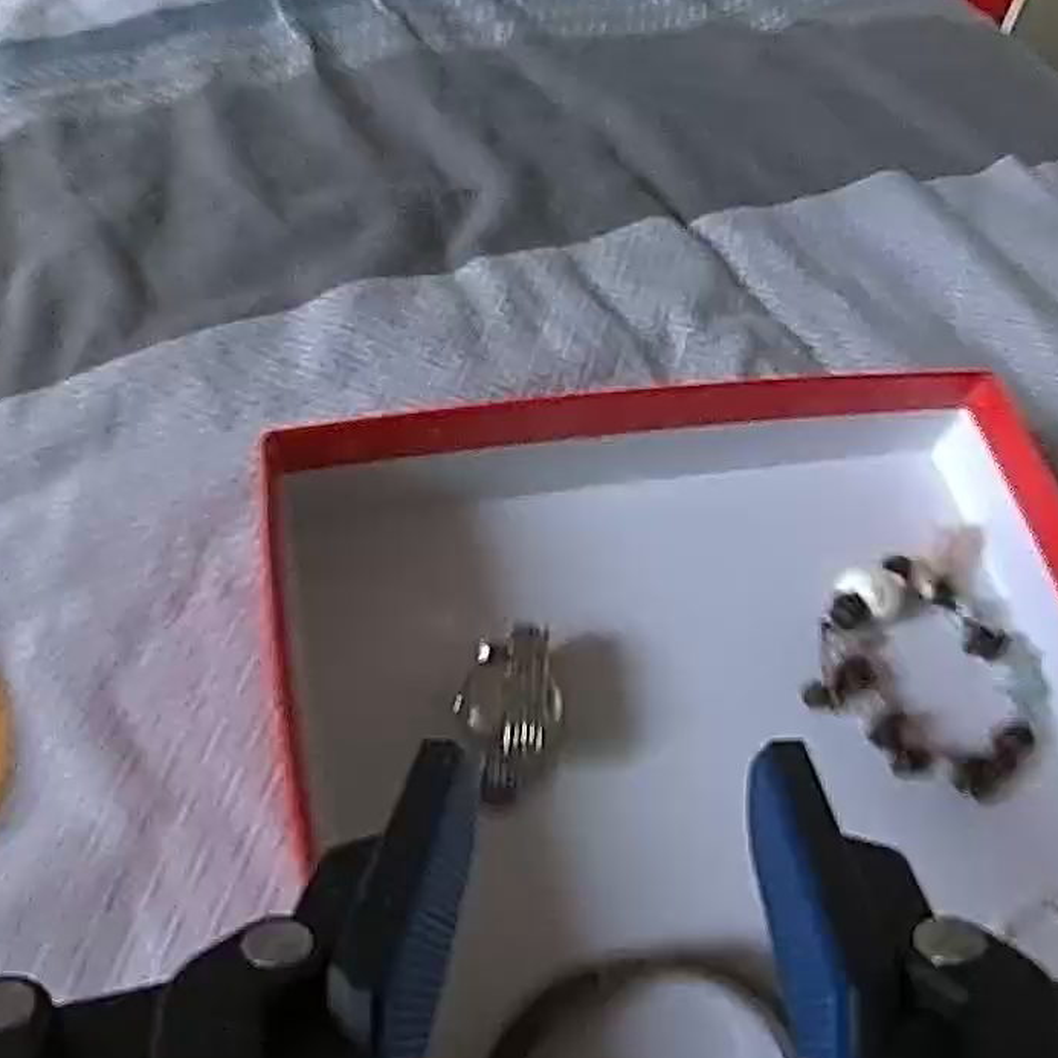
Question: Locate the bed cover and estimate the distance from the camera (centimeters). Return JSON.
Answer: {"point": [167, 180], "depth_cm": 30.5}

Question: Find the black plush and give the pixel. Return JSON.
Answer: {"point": null}

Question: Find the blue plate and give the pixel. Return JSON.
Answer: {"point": null}

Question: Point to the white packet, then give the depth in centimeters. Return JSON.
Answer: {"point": null, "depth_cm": null}

